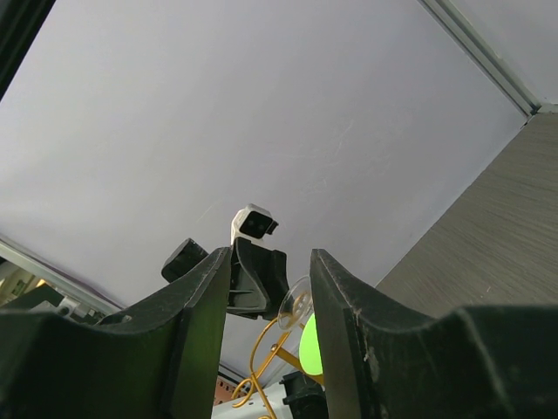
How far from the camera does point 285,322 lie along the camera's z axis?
0.386m

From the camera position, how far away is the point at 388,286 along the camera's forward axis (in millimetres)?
813

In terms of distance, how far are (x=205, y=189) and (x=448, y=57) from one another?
2.059ft

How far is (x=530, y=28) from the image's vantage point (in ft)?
2.017

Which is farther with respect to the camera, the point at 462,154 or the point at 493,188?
the point at 462,154

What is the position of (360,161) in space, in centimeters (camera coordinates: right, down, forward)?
(20.6, -12.3, 81.8)

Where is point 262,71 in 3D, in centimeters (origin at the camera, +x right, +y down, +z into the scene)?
(-2.5, -30.7, 73.8)

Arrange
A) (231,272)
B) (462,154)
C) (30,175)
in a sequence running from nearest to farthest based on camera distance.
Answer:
(231,272), (30,175), (462,154)

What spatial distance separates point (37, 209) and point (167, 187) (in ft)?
1.009

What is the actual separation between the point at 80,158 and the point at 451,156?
0.870 metres

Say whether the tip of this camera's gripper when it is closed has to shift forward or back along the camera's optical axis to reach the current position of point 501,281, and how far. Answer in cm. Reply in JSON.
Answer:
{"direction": "forward", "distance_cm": 43.0}

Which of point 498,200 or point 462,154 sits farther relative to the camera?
point 462,154

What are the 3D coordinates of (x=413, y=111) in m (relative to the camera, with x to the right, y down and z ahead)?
(0.323, -0.237, 0.790)

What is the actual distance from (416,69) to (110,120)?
2.256 feet

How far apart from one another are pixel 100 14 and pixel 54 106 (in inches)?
8.49

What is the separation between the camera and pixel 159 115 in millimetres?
750

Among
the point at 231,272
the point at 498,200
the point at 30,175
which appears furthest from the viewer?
the point at 30,175

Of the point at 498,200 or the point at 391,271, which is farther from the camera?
the point at 391,271

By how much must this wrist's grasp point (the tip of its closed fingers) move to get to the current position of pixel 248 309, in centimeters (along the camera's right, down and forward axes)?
(-3.0, 9.8, 26.5)

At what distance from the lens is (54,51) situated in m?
0.696

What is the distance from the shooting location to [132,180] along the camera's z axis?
78.9 cm

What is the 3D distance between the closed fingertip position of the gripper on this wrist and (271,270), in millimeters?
336

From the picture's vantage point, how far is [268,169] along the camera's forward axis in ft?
2.647

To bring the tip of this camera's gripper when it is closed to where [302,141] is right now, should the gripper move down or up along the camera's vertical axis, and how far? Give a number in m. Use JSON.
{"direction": "up", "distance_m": 0.183}

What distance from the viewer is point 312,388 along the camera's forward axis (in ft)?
2.001

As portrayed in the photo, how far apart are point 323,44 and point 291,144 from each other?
8.78 inches

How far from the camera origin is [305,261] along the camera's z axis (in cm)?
88.7
